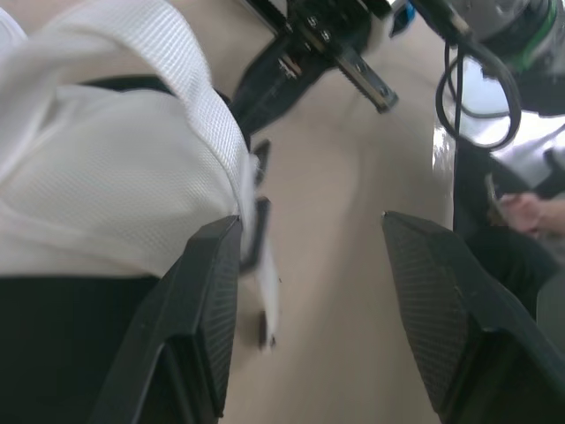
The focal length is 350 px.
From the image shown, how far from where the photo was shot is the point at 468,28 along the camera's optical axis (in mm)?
155

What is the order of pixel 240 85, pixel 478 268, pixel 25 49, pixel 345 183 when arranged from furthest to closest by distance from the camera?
pixel 345 183, pixel 240 85, pixel 25 49, pixel 478 268

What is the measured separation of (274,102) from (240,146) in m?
0.083

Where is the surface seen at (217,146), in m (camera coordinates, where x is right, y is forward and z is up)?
(-0.020, 0.105, 0.020)

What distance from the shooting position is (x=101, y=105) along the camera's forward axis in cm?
12.5

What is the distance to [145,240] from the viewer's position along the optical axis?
105 millimetres

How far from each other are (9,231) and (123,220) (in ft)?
0.120

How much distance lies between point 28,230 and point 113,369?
0.076 meters

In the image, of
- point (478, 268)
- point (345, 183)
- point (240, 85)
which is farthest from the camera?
point (345, 183)

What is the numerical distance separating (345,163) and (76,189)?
0.212 metres

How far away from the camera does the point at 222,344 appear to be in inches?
2.85

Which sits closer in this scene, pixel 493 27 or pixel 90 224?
pixel 90 224

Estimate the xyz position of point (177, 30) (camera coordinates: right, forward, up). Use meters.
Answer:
(-0.030, 0.096, 0.050)

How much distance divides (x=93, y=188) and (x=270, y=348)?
117 mm

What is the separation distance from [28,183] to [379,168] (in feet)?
0.836

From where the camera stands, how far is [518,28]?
0.778ft

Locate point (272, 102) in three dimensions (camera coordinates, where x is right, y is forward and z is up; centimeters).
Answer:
(-0.6, 19.0, 5.9)

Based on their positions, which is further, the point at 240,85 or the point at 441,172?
the point at 441,172

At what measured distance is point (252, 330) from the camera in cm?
17.9

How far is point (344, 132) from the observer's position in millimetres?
304

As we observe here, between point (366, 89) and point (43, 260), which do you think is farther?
point (366, 89)

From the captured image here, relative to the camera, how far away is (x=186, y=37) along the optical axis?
0.323ft

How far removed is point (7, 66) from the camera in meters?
0.098
